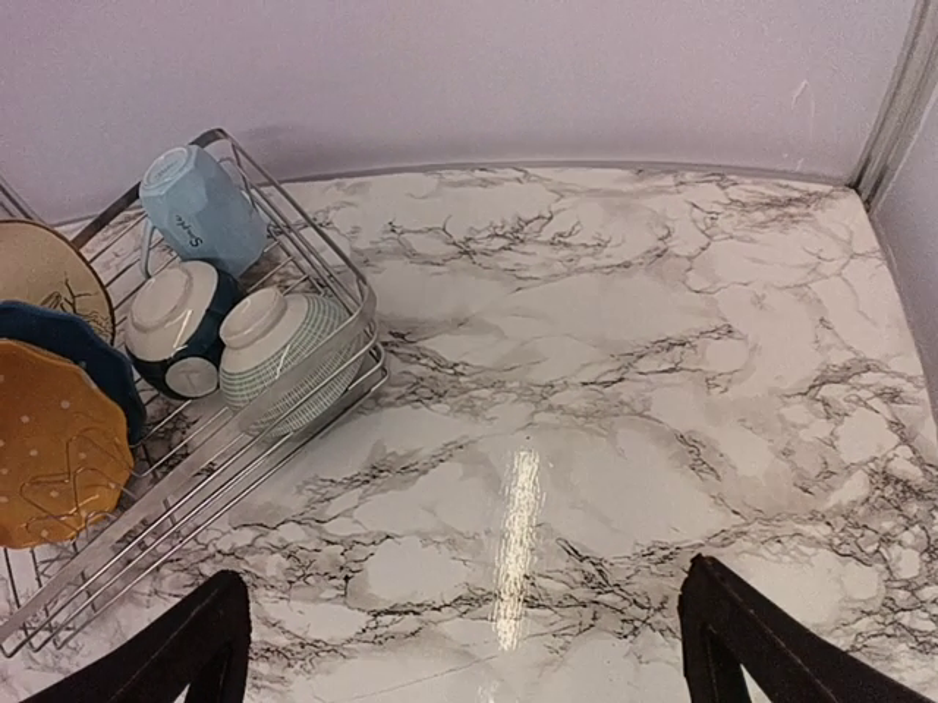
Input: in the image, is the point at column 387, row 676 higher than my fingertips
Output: no
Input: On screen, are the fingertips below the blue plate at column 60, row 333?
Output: yes
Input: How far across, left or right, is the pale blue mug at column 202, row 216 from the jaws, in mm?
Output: 200 millimetres left
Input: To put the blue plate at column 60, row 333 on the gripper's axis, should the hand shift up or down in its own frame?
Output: down
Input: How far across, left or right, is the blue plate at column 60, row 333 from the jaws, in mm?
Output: 269 millimetres left
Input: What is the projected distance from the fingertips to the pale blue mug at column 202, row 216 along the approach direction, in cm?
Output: about 30 centimetres
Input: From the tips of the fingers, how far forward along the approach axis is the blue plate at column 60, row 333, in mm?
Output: about 187 millimetres
